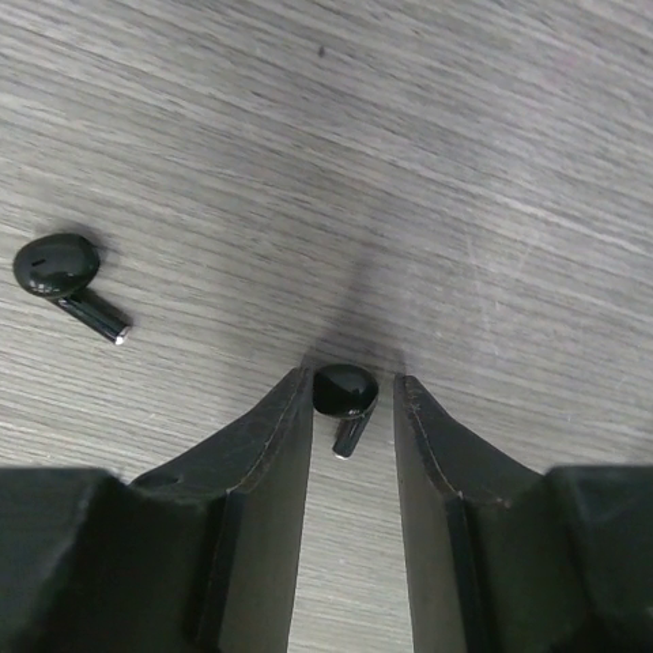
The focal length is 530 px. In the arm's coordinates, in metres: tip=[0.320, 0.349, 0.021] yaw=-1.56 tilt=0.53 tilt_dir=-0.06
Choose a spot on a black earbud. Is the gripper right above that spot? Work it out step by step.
Black earbud: at (55, 265)
Where the gripper would land: (351, 390)
Offset right in the image ≈ -0.070 m
Offset up in the image ≈ 0.038 m
Image right, in the arm's axes = (cos(yaw), sin(yaw)) = (cos(-1.56), sin(-1.56)) = (0.011, -1.000)
Image up, in the arm's axes = (-sin(yaw), cos(yaw)) = (1.000, 0.011)
Move = offset right × image right + offset up × image up = -0.070 × (0.011, -1.000) + 0.038 × (1.000, 0.011) = (0.037, 0.070) m
Target = tip + move = (0.320, 0.349) + (0.037, 0.070) = (0.357, 0.419) m
Distance to move = √(0.037² + 0.070²) = 0.079 m
Lined up (within 0.02 m)? 0.079 ≥ 0.02, so no
